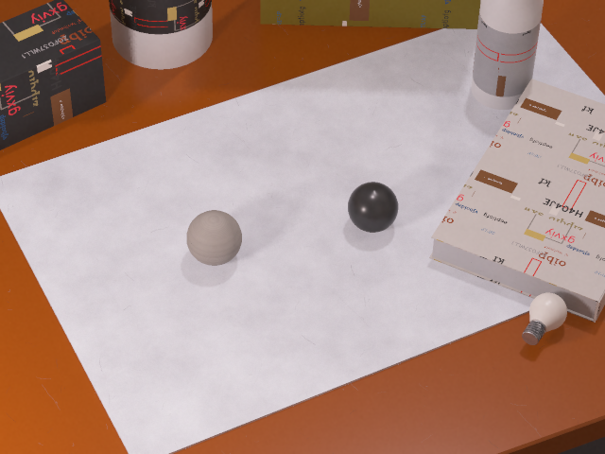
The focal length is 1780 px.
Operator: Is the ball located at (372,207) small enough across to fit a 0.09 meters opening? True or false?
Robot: True.
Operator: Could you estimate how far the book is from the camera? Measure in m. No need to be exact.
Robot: Approx. 1.4 meters.
